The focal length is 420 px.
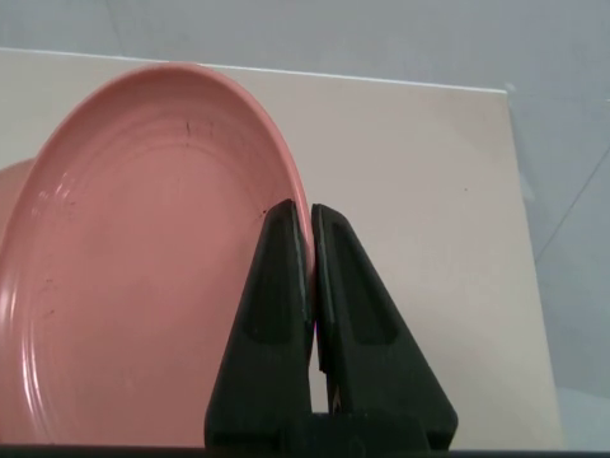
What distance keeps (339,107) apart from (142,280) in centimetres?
51.1

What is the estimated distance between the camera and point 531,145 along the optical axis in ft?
2.23

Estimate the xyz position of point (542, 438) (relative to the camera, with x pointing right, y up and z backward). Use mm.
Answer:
(181, -160, -330)

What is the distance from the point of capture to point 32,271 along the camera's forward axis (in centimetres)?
18.0

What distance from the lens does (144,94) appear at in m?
0.17

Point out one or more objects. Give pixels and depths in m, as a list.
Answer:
- pink plate (135,293): 0.165 m

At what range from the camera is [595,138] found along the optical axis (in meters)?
0.65

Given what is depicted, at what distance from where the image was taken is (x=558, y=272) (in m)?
0.86

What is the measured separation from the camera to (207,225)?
15.5 centimetres

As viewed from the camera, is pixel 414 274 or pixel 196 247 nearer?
pixel 196 247

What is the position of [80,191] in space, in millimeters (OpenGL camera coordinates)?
(-103, 17, -182)

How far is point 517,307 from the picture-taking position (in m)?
0.41

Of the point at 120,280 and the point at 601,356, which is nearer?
the point at 120,280

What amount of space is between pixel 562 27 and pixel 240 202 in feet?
1.95

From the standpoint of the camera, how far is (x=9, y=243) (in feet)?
0.59

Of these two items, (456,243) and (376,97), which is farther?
(376,97)

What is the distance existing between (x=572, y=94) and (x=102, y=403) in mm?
697

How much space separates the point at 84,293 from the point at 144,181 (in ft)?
0.18
